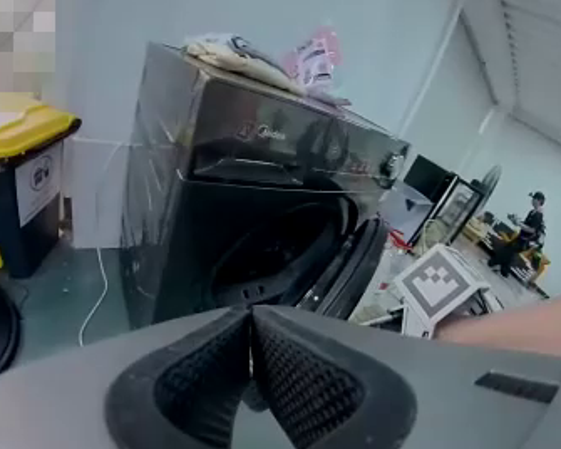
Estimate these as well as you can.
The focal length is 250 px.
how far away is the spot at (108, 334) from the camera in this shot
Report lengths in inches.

26.9 inches

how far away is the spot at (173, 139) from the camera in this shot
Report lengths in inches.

12.6 inches

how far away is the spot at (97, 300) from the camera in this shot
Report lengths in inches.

28.9 inches

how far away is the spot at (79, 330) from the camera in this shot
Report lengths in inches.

25.2 inches

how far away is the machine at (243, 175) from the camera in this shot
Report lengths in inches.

13.8 inches

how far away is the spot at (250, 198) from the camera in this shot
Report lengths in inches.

15.2 inches

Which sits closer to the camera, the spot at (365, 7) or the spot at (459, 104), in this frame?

the spot at (365, 7)

